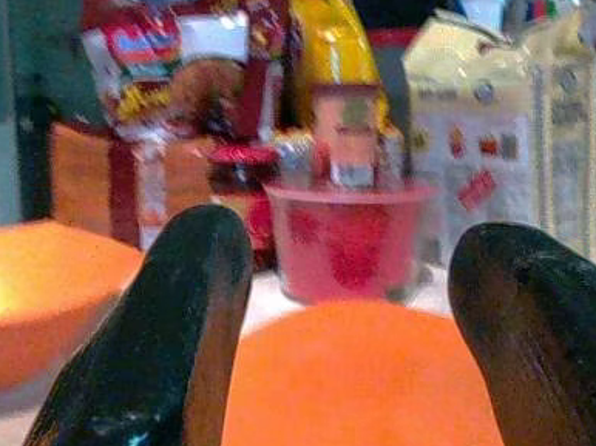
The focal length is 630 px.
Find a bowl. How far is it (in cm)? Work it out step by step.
Position in the image: (345, 243)
Edges: (277, 242), (416, 242)
Span in pixels = 416 − 277 = 139 px
True span ≈ 10.1 cm
Distance from the camera = focal length × true span / span in pixels = 630 × 10.1 / 139 = 45.8 cm
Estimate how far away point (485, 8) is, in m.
0.73
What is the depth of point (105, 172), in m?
0.58
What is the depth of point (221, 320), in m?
0.08
